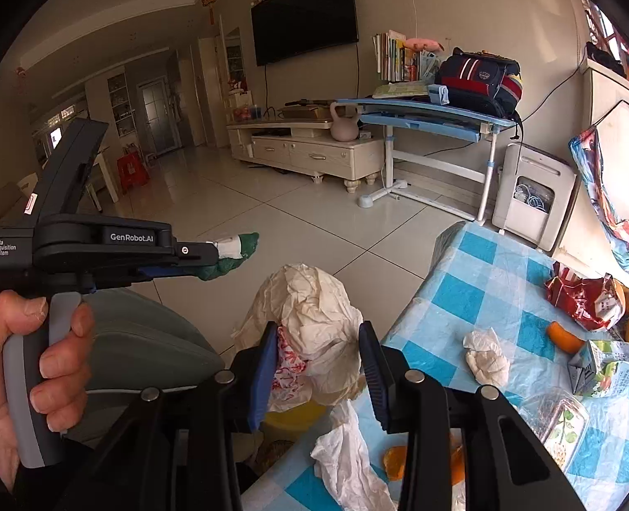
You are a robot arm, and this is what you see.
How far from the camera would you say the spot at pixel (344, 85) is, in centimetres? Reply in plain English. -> From the viewpoint of this photo, the spot at pixel (344, 85) is 149.4 centimetres away.
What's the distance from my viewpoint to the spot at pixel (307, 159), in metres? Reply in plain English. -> In this image, the depth of the spot at pixel (307, 159) is roughly 1.603 metres.
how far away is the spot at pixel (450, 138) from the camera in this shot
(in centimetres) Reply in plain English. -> The spot at pixel (450, 138) sits 116.3 centimetres from the camera.
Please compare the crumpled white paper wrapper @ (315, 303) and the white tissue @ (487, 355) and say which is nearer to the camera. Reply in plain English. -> Of the crumpled white paper wrapper @ (315, 303) and the white tissue @ (487, 355), nearest the camera position is the crumpled white paper wrapper.
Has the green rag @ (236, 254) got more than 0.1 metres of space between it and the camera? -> yes
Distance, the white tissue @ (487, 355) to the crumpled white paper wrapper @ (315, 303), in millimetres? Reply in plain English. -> The distance of the white tissue @ (487, 355) from the crumpled white paper wrapper @ (315, 303) is about 169 millimetres.
